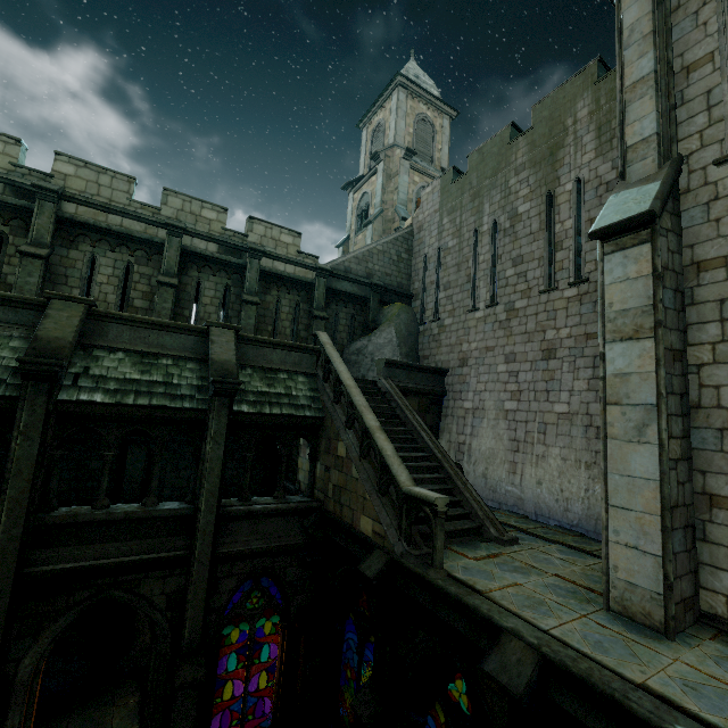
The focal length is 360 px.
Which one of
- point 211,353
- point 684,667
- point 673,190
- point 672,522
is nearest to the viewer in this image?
point 684,667

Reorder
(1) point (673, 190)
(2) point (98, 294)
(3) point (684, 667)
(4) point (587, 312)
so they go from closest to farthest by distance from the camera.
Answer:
(3) point (684, 667), (1) point (673, 190), (4) point (587, 312), (2) point (98, 294)

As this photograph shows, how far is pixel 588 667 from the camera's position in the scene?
165 inches

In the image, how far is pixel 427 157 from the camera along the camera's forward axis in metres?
26.3

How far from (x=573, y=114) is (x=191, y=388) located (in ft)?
48.3

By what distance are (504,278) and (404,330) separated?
4.65m

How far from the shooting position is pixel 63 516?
24.8 ft

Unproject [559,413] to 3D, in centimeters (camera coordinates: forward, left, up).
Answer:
(1066, -571, -145)

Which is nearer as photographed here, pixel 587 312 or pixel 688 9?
pixel 688 9

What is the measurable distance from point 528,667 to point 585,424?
23.4 ft

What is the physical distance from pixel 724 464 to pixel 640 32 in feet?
25.5

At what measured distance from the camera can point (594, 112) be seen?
11469mm

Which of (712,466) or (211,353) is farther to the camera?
(211,353)

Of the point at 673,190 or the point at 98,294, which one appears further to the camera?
the point at 98,294

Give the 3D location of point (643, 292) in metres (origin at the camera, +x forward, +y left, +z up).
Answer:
(5.69, -4.37, 1.11)

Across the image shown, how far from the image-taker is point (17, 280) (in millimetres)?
10469

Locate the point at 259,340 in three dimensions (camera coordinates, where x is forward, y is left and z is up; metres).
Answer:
(11.15, 3.19, 0.71)

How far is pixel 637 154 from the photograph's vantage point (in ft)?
21.4

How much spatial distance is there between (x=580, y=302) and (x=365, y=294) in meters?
8.94

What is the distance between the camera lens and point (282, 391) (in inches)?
424

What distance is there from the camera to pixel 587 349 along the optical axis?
1043cm

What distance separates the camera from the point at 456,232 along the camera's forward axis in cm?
1623

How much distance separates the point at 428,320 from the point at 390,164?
13633 millimetres
